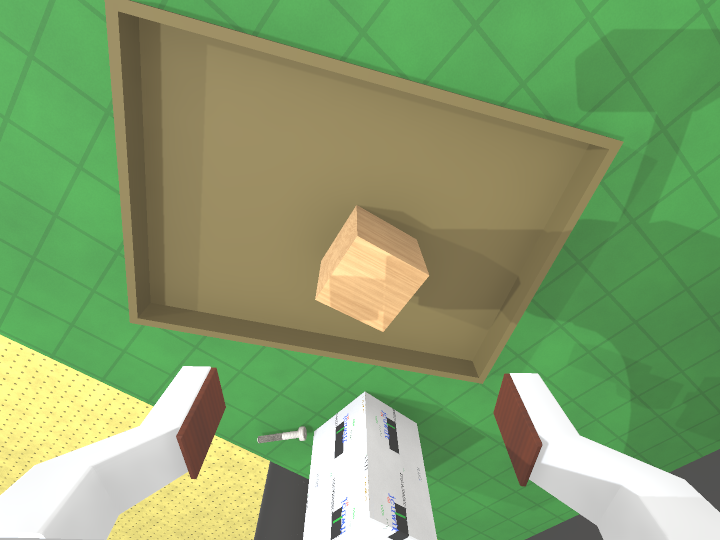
- How far off is the bolt at 284,436 from whoever took this picture? In centimetres, please.
- 31.5cm
- How far away does the cube at 370,270 sit from the point where this was shot? In centimetres, please.
- 18.8cm
- How far is the tray at 292,174 from where the picture was taken? In centimetres, please.
- 20.7cm
- I want to know how far the box at 368,477 is from the camera. In centimetres, please.
- 23.7cm
- depth from camera for point 198,138
In centimetres, please.
- 19.6cm
- How much distance separates the camera from point 129,409? In centimetres, please.
- 140.7cm
- Roughly how much farther back than point 151,382 is point 5,448? In centimetres, please.
- 122.1cm
- Depth check: is point 537,536 in front of point 608,97 from the camera's point of view?
- no
